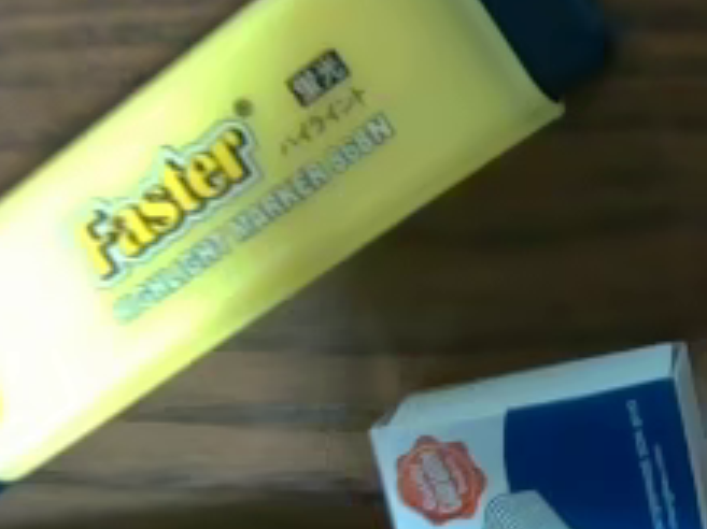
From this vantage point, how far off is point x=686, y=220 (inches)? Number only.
4.1

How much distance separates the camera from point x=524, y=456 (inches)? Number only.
3.9

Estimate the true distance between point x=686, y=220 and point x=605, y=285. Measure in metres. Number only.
0.011

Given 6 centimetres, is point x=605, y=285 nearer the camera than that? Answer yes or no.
No

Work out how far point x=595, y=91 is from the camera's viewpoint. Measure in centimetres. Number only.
10.6

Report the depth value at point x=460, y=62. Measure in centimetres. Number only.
9.6

